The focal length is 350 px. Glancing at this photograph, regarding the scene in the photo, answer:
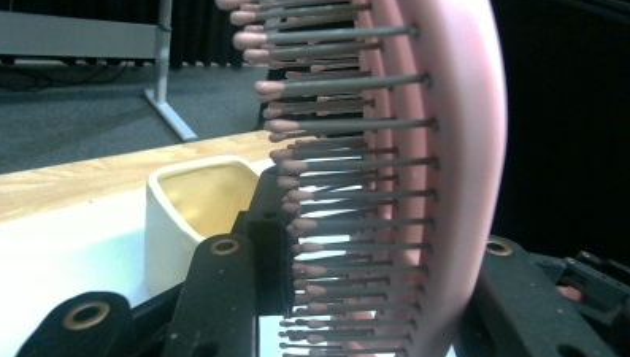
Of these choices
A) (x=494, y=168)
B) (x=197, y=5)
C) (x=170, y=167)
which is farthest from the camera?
(x=197, y=5)

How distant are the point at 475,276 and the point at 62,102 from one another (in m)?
1.90

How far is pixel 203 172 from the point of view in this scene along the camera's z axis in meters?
0.27

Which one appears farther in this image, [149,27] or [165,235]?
[149,27]

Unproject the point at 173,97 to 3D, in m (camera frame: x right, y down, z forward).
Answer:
(-0.770, -0.441, 1.860)

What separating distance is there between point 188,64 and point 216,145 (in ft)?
6.41

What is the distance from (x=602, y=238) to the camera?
2.849 ft

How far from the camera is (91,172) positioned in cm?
39.7

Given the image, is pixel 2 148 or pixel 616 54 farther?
pixel 2 148

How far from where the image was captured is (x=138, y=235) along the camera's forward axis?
1.066 feet

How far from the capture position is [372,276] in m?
0.07

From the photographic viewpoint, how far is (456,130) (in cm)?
5.5

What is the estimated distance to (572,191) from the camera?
0.90 m

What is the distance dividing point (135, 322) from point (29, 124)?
1.70m

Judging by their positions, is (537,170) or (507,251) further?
(537,170)

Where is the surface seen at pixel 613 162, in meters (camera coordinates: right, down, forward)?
(0.706, -0.037, 0.825)

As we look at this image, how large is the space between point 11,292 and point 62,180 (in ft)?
0.53

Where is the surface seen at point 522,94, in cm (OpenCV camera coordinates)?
(56.1, -22.7, 93.9)

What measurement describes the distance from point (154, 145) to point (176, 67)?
0.89 meters

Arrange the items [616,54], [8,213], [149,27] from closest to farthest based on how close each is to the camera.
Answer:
[8,213], [616,54], [149,27]

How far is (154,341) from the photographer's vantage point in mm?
62

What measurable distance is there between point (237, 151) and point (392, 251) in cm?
47.8

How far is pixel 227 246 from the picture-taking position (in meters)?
0.08
